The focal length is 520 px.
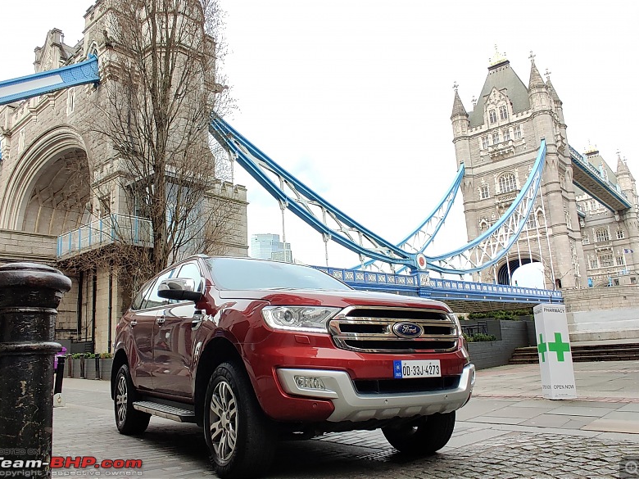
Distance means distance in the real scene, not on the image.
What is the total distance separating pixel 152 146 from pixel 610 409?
1250cm

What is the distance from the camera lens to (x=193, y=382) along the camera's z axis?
4.09 metres

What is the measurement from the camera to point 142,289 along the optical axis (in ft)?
20.4

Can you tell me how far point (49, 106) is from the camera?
2574cm

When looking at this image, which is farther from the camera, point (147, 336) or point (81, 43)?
point (81, 43)

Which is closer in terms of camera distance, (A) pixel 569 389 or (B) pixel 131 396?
(B) pixel 131 396

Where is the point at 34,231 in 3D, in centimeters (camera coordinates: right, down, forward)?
(-1540, -44, 2812)

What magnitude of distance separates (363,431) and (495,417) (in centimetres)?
157

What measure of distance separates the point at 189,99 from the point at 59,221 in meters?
17.8

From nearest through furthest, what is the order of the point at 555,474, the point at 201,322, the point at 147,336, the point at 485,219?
the point at 555,474 < the point at 201,322 < the point at 147,336 < the point at 485,219

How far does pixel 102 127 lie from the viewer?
17.0 metres

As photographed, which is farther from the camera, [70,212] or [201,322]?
[70,212]

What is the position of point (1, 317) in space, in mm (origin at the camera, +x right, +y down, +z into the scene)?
(-1425, 349, 2327)

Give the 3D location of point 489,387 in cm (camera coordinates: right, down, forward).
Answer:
(313, 273, 964)

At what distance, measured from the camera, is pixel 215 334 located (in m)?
3.84

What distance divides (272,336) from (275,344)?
6 centimetres

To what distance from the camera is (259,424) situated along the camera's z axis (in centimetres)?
336

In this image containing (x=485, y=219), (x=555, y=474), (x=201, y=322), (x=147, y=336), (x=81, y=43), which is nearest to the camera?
(x=555, y=474)

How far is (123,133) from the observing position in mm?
14372

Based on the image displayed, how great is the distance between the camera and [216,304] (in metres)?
4.06

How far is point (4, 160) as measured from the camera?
29.5 metres

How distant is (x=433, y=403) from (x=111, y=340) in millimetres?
17511

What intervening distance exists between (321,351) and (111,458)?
2.26 meters
